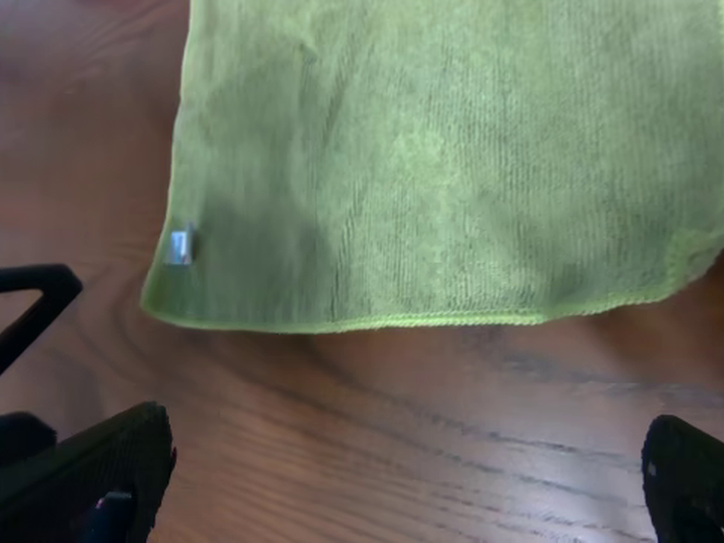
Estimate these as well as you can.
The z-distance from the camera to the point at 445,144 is 18 cm.
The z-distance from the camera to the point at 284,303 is 24 cm.
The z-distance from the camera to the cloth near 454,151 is 18 cm.
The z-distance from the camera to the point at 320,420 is 21 cm.
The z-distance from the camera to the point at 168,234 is 32 cm.
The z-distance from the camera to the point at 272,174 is 25 cm.
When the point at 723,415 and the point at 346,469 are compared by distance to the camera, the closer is the point at 723,415.
